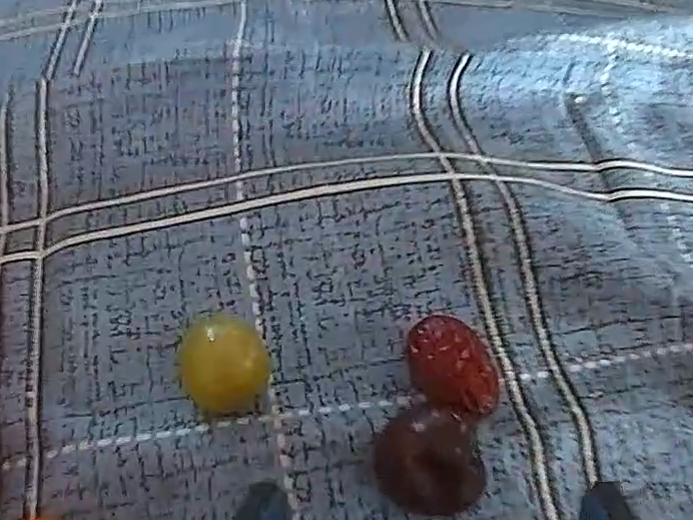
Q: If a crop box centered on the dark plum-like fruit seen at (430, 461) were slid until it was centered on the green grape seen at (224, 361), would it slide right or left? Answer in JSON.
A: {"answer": "left"}
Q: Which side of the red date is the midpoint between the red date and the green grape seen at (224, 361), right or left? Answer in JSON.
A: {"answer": "left"}
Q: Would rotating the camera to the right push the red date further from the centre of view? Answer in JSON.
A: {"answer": "no"}
